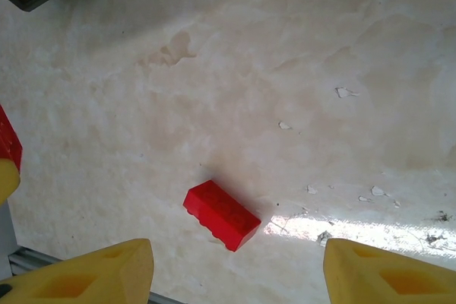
Estimate how much forward motion is left before the fingertips draw level with the loose brick. A rough figure will do. -> 13 centimeters.
Is the loose brick leftwards compared to the claw? Return a boolean. -> True
